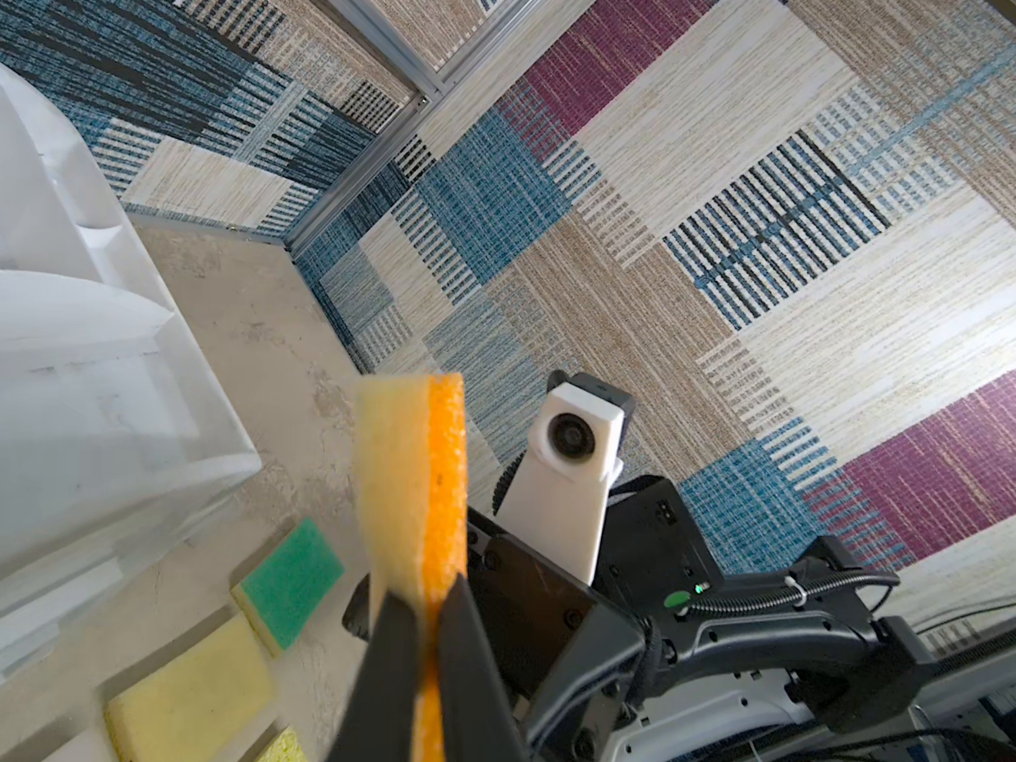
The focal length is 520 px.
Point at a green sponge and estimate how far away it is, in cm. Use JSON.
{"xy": [283, 591], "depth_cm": 49.6}
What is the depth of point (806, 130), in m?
0.690
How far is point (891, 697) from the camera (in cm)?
37.3
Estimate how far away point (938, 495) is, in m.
0.653
